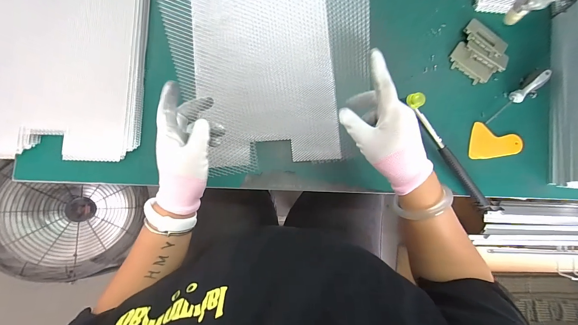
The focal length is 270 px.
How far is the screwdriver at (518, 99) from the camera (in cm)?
51.1
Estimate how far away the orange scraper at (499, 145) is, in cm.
51.3
